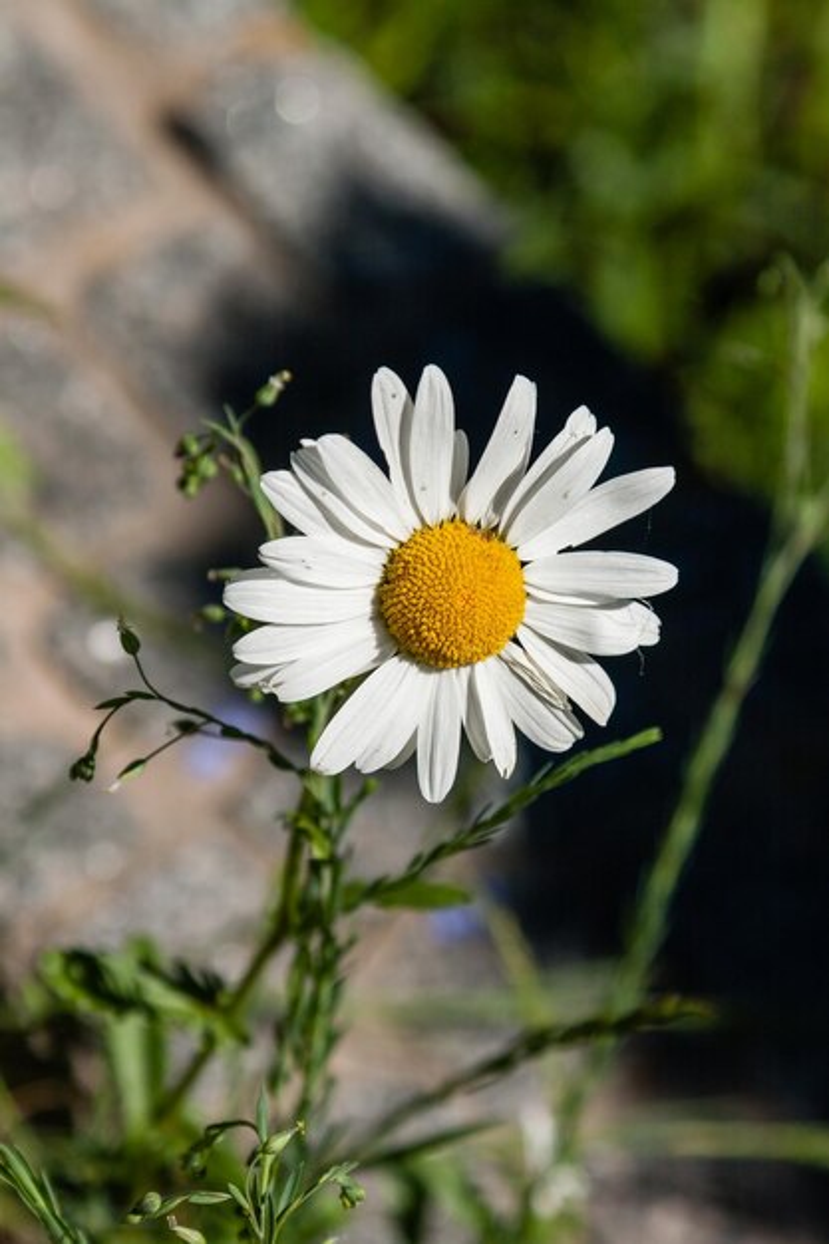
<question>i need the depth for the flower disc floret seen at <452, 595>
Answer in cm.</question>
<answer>Roughly 28.1 centimeters.</answer>
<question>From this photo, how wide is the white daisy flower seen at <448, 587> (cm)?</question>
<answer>Approximately 5.1 centimeters.</answer>
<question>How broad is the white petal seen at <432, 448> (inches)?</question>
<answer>Approximately 0.2 inches.</answer>
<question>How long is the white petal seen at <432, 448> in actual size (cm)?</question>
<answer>Roughly 1.7 centimeters.</answer>
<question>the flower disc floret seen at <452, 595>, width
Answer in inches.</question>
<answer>Close to 0.6 inches.</answer>
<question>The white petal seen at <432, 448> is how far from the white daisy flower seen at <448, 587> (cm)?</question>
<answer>Roughly 1.5 centimeters in a straight line.</answer>
